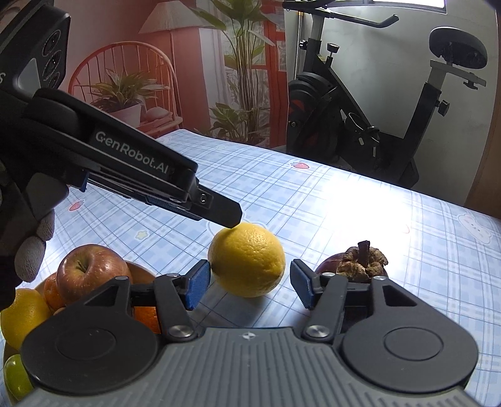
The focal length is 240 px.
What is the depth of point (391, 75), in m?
0.822
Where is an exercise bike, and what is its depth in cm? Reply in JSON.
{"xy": [327, 127], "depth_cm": 96.3}
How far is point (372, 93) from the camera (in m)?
0.952
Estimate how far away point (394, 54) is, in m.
0.747
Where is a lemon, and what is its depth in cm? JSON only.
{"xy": [246, 256], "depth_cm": 14.9}
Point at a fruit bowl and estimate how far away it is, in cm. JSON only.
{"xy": [141, 276], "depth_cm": 16.4}
